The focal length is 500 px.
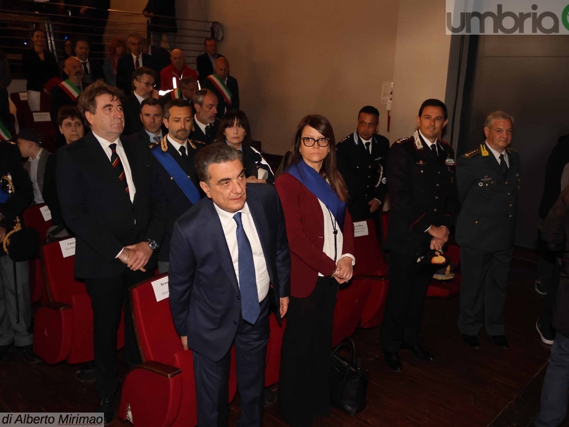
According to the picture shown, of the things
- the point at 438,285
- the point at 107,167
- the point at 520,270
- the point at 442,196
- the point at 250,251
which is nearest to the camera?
the point at 250,251

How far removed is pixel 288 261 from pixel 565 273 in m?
1.40

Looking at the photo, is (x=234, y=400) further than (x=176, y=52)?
No

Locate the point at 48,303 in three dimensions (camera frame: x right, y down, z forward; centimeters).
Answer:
(-139, 53, 296)

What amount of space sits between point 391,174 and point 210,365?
1.67 m

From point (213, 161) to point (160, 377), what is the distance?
1.02 metres

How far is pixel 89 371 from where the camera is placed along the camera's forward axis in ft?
10.4

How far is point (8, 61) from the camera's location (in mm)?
8011

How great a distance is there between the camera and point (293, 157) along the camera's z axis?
2.60 meters

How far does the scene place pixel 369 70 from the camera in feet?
22.5

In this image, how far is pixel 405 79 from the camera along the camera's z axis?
5.80m

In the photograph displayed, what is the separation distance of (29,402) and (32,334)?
0.61m

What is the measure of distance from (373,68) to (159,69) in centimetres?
319

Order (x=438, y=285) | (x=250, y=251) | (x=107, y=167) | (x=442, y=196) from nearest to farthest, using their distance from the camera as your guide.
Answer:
(x=250, y=251) < (x=107, y=167) < (x=442, y=196) < (x=438, y=285)

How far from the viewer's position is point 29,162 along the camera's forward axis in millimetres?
3926

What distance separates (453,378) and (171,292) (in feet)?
6.80

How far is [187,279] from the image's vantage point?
7.10ft

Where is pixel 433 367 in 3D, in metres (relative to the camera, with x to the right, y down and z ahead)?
(1.02, 1.05, 3.40)

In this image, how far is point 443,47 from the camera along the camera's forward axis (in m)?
5.40

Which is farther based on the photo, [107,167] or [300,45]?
[300,45]

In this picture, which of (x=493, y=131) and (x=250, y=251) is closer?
(x=250, y=251)

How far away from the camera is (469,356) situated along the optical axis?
11.6 feet

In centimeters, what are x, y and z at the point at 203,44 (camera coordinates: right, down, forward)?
(-150, -315, 930)
